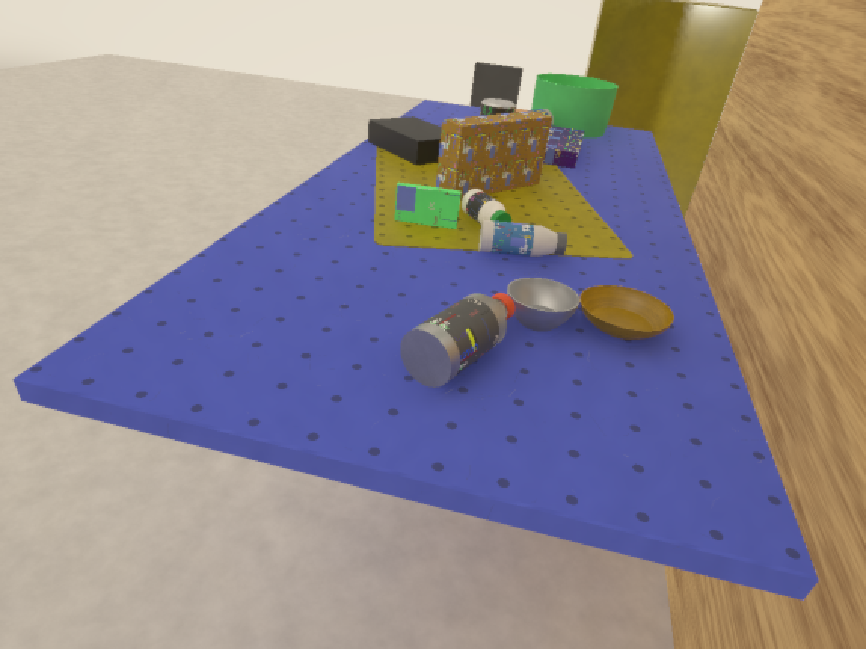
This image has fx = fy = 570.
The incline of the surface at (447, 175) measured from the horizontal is 90°.
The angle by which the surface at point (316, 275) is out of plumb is 90°.
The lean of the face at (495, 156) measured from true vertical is 0°.
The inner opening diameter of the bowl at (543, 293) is 7.8cm.
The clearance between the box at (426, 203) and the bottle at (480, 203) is 2.8cm.
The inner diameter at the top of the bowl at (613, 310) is 10.2cm.
